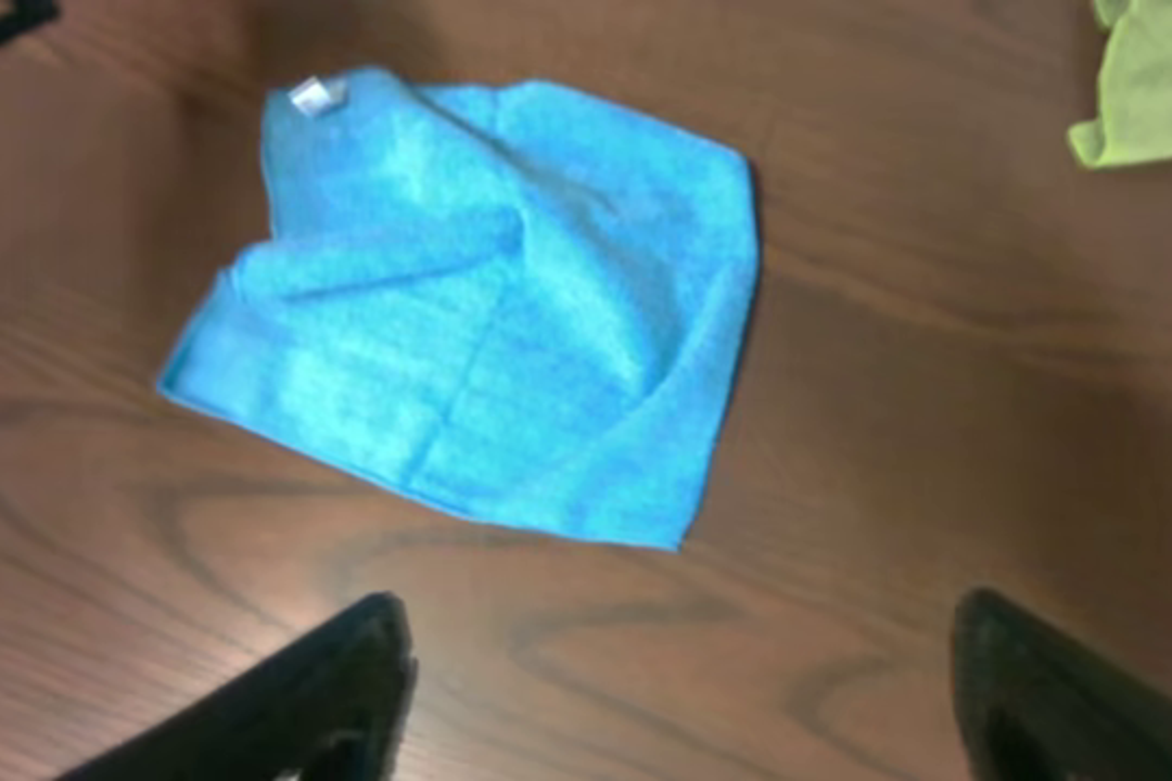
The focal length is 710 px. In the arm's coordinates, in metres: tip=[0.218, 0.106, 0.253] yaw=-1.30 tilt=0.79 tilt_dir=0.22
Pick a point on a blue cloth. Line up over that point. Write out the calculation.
Blue cloth: at (472, 333)
Where the gripper would land: (644, 648)
Error right in the image: about -0.097 m
Error up in the image: about 0.159 m
Image right, in the arm's axes = (cos(yaw), sin(yaw)) = (cos(-1.30), sin(-1.30)) = (0.267, -0.964)
Image up, in the arm's axes = (-sin(yaw), cos(yaw)) = (0.964, 0.267)
Move = error right * image right + error up * image up = -0.097 * (0.267, -0.964) + 0.159 * (0.964, 0.267) = (0.127, 0.136) m
Goal = tip + move = (0.218, 0.106) + (0.127, 0.136) = (0.345, 0.242) m
Distance to move = sqrt(0.127^2 + 0.136^2) = 0.186 m
Lined up before the move (within 0.02 m)? 0.186 >= 0.02, so no
